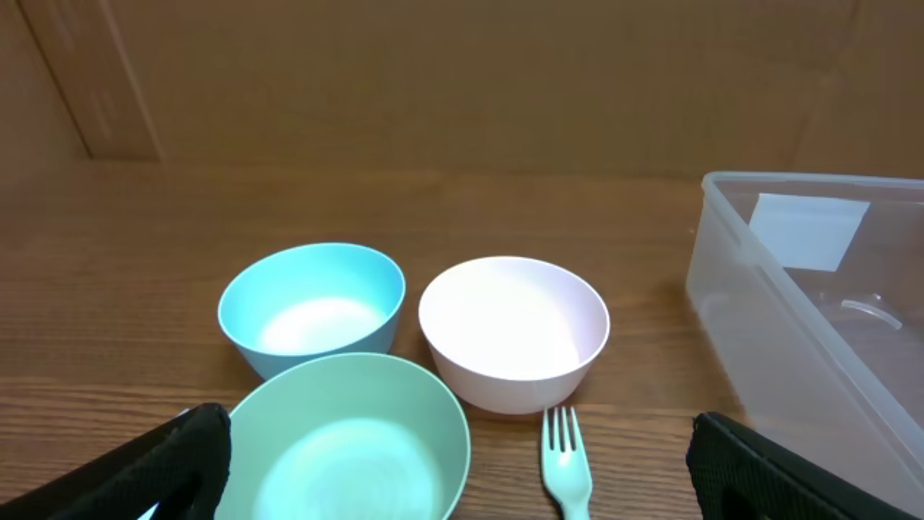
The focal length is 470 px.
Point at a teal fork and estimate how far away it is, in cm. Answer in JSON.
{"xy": [566, 468], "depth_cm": 24.6}
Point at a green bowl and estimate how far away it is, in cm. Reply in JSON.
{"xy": [351, 442], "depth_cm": 26.2}
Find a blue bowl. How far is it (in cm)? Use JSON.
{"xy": [309, 305], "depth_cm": 36.0}
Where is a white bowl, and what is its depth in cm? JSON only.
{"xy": [514, 318], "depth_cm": 34.4}
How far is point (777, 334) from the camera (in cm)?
24.7
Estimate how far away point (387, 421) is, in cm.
26.7
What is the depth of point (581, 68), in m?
0.524
